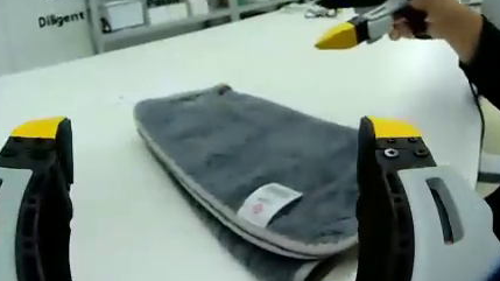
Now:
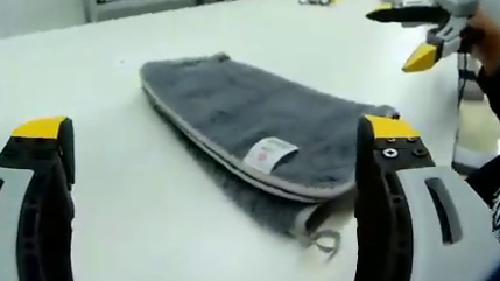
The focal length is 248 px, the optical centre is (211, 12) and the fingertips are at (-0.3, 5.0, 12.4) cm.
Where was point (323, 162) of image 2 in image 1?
[326, 213]
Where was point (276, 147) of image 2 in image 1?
[275, 196]
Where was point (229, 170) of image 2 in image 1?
[221, 223]
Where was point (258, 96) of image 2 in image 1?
[257, 132]
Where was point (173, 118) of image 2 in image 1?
[166, 162]
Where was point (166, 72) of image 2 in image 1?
[162, 110]
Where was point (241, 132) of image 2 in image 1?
[237, 178]
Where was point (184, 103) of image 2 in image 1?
[179, 145]
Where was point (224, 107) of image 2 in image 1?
[220, 149]
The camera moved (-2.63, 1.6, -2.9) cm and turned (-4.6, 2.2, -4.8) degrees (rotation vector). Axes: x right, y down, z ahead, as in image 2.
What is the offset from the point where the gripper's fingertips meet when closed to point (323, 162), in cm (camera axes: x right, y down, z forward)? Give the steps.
Match in image 1: (326, 213)
Lens distortion: too large to triangulate
Depth ≈ 16.8 cm
Right of the camera ≈ 9.7 cm
Down from the camera ≈ 12.9 cm
From the fingertips = (right, down, depth) - fingertips = (9.7, 12.9, 16.8) - (-0.3, 5.0, 12.4) = (10.0, 7.9, 4.4) cm
Between the fingers? no
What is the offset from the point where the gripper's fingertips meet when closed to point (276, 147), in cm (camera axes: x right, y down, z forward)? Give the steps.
Match in image 1: (275, 196)
Lens distortion: large, but it has little effect on this depth
With the camera's turn undone = (275, 196) rotated by (4.6, -2.2, 4.8) degrees = (248, 170)
Parallax in x = 248 - 276 = -28 px
Pixels from centre = 248 - 211 = 37 px
Depth = (focal length * move right - pixels from centre * move ahead) / parallax = (248 * (-2.63) - 37 * (-2.9)) / (-28) = (-652.24 - (-107.3)) / (-28) = -544.94 / (-28) = 19.5 cm
Right of the camera ≈ 6.0 cm
Down from the camera ≈ 12.2 cm
From the fingertips = (right, down, depth) - fingertips = (6.0, 12.2, 19.5) - (-0.3, 5.0, 12.4) = (6.3, 7.2, 7.1) cm
Between the fingers? no
